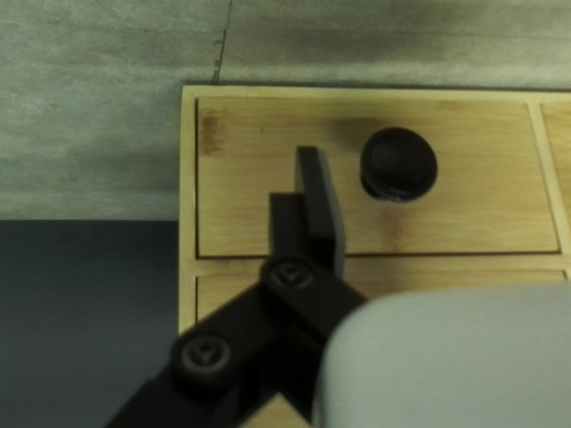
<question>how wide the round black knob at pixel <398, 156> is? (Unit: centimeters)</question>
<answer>3.0 centimeters</answer>
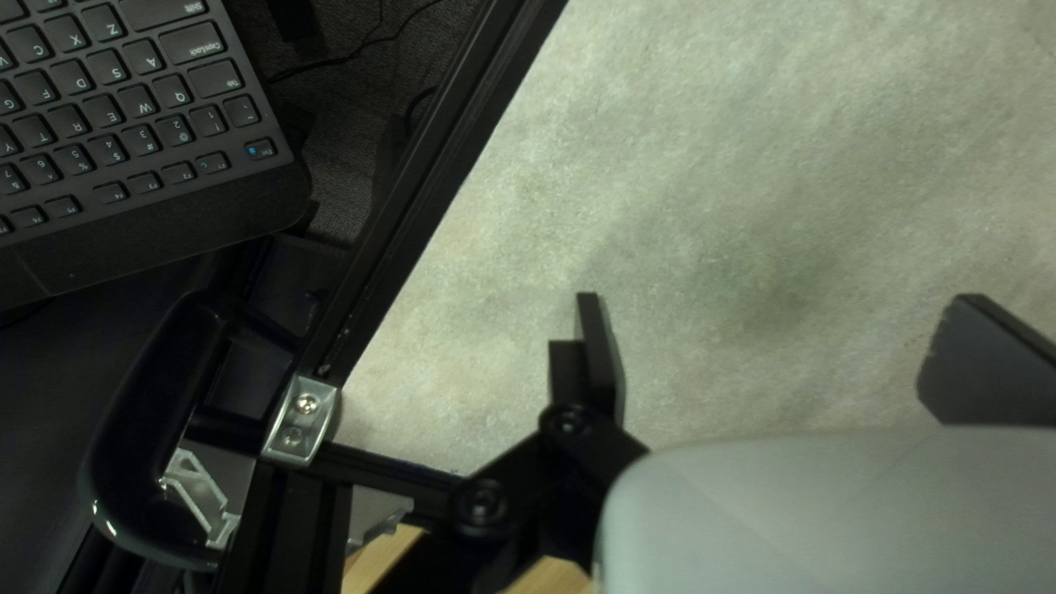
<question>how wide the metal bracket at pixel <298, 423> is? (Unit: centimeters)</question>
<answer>2.0 centimeters</answer>
